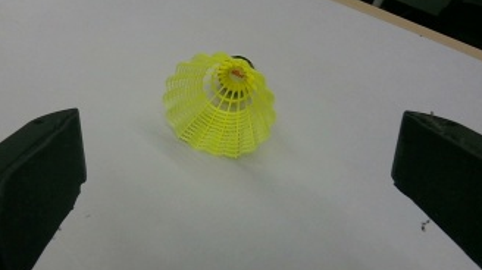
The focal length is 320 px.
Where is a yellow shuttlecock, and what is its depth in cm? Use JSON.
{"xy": [219, 99], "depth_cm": 22.3}
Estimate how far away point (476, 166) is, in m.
0.067
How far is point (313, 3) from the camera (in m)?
0.378
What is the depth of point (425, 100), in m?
0.265
